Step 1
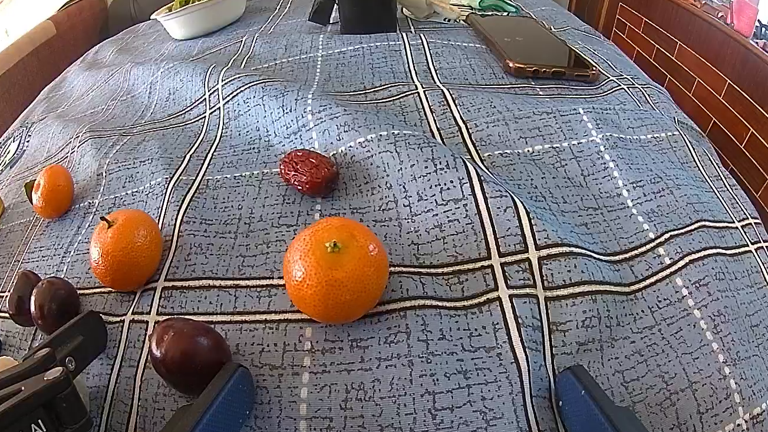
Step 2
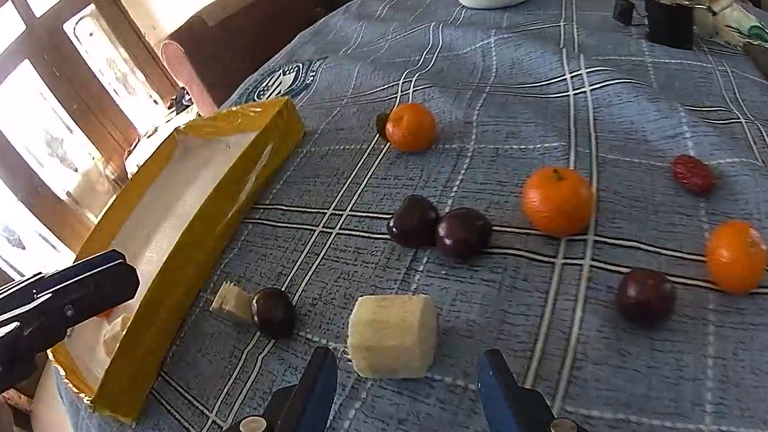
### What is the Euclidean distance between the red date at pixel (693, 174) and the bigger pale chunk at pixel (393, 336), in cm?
18.8

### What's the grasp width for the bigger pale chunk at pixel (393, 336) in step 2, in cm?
3.8

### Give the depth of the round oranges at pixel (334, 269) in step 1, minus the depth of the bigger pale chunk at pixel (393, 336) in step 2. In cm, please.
-3.6

